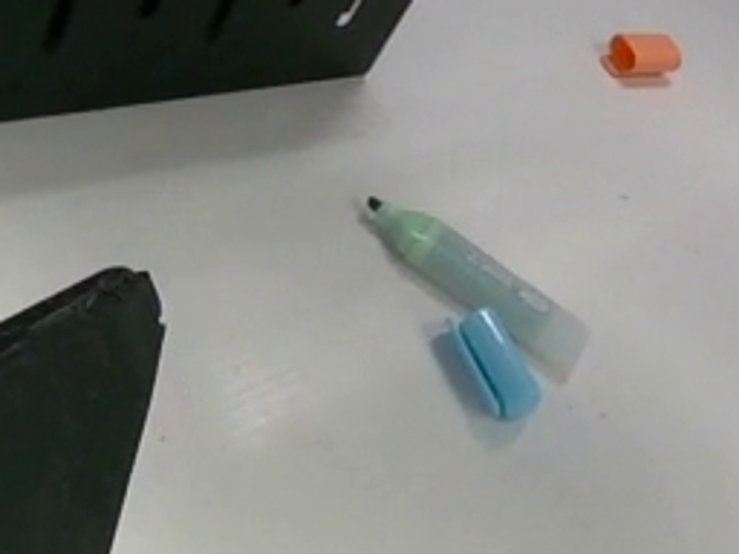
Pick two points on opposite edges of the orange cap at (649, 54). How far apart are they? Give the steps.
True size ≈ 4.1 cm
Edges: (607, 54), (679, 54)
Apparent size = 679 − 607 = 72 px
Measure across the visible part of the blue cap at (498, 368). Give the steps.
True size ≈ 4.0 cm
Edges: (472, 316), (522, 416)
Apparent size = √((522 − 472)² + (416 − 316)²) = 112 px
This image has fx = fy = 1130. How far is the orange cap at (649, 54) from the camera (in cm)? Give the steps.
Depth = focal length × true size ÷ apparent size = 1130 × 4.1 ÷ 72 = 64.3 cm
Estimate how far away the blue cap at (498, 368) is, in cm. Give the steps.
Depth = focal length × true size ÷ apparent size = 1130 × 4.0 ÷ 112 = 40.4 cm
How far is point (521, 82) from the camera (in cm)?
55.7
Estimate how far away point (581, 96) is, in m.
0.576
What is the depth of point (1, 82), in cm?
37.1
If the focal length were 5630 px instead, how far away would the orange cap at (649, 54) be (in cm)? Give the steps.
Depth = focal length × true size ÷ apparent size = 5630 × 4.1 ÷ 72 = 320.6 cm
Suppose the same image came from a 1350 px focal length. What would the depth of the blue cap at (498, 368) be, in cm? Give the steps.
Depth = focal length × true size ÷ apparent size = 1350 × 4.0 ÷ 112 = 48.2 cm
